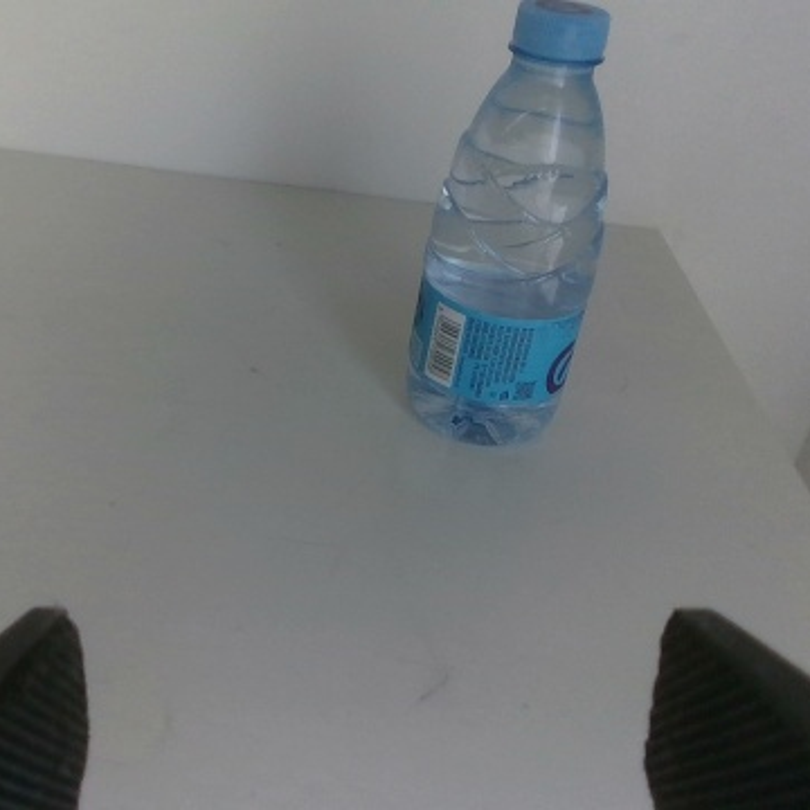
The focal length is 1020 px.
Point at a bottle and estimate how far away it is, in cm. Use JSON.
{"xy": [514, 246], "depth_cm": 37.0}
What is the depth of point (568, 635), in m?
0.337
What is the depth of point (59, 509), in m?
0.361
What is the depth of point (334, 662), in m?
0.317
